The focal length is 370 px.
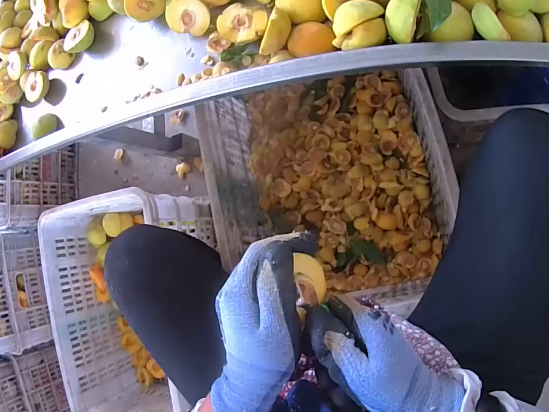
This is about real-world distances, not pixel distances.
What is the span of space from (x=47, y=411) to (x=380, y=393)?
3.796 ft

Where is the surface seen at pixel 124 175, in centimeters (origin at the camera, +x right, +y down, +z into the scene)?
(-43.3, -9.7, 100.2)

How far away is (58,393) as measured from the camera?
0.93 m

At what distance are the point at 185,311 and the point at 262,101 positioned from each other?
1.563 feet

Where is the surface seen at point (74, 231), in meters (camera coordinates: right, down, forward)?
(-0.510, 0.053, 0.837)

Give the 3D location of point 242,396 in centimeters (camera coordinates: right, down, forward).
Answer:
(-2.4, 14.7, 25.7)

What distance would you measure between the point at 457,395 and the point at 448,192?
289 millimetres

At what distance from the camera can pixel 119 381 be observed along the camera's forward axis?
0.89 m

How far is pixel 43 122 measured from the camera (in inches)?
21.15

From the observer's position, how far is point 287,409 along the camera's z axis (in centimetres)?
30.1

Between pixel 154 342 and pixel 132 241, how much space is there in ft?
0.43

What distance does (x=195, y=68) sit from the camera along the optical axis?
456mm

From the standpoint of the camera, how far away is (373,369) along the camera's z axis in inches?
9.29

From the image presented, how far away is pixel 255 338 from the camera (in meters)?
0.25

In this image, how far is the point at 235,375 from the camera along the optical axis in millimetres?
263

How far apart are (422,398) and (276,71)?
1.088 ft

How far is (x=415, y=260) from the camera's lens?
649 millimetres
